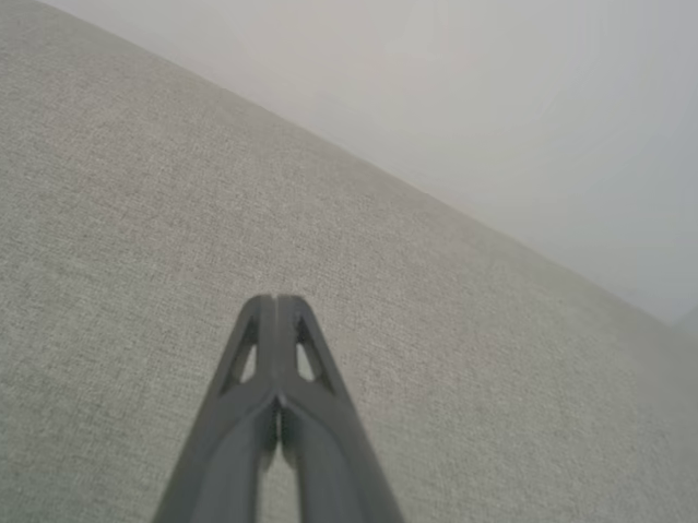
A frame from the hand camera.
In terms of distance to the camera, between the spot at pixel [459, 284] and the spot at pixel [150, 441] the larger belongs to the spot at pixel [459, 284].
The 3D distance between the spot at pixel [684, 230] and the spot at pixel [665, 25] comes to 28.8 cm.
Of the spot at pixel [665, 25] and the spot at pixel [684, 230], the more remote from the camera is the spot at pixel [684, 230].
